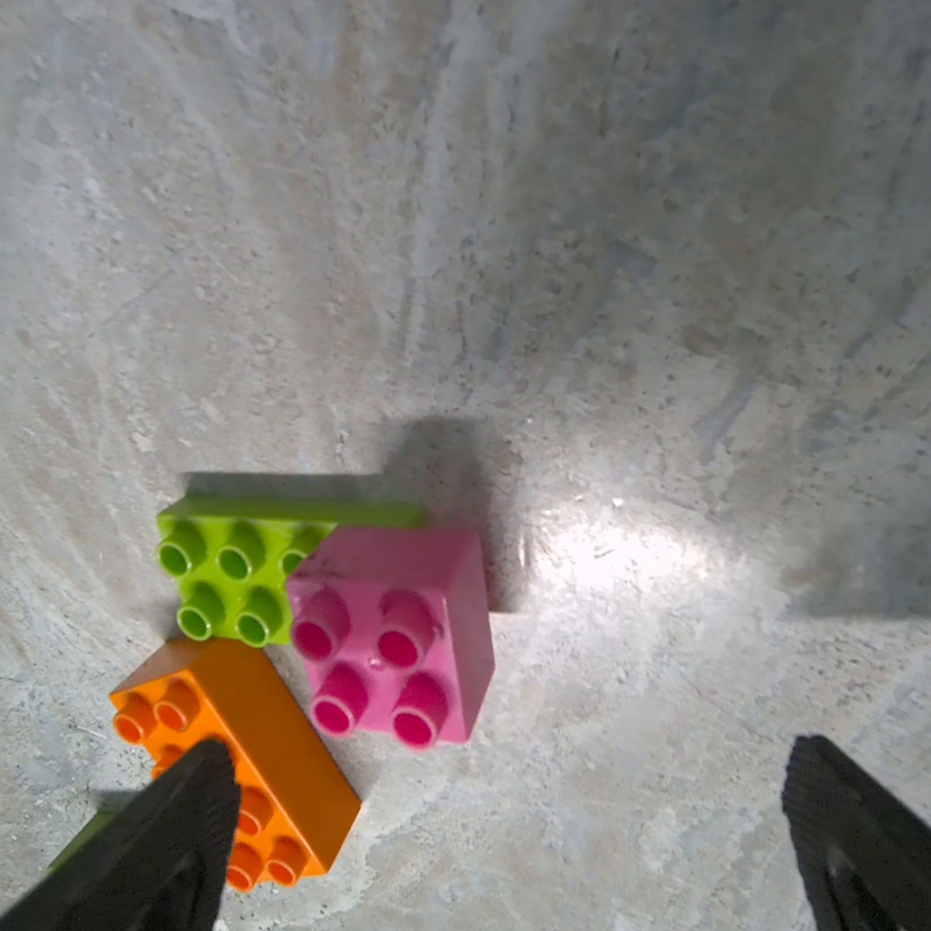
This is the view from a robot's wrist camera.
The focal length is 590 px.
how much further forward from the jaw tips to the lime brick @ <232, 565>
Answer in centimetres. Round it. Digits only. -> 4
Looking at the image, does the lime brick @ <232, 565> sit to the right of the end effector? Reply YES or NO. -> NO
